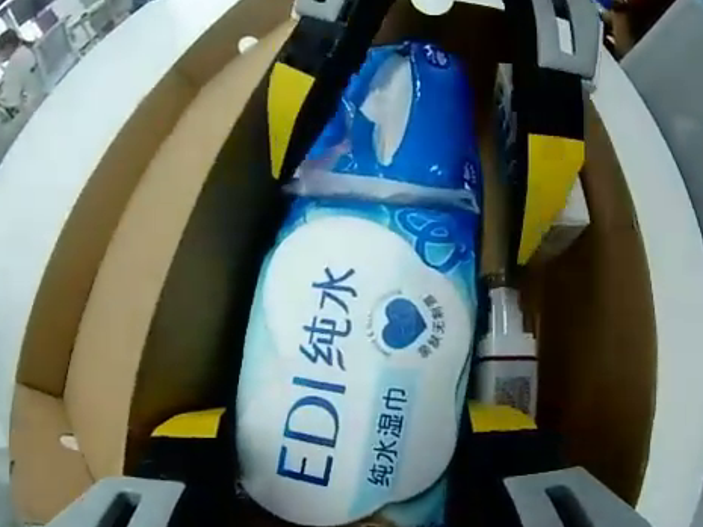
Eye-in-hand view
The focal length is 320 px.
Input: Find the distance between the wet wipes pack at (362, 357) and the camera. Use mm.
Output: About 98 mm from the camera.
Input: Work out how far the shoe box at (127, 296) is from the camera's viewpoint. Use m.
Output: The shoe box at (127, 296) sits about 0.102 m away.
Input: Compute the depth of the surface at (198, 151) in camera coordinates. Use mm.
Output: Around 120 mm.
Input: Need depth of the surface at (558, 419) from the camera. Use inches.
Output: Depth: 4.1 in.
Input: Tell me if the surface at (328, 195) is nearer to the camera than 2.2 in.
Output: no
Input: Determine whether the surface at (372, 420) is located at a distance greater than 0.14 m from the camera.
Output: no
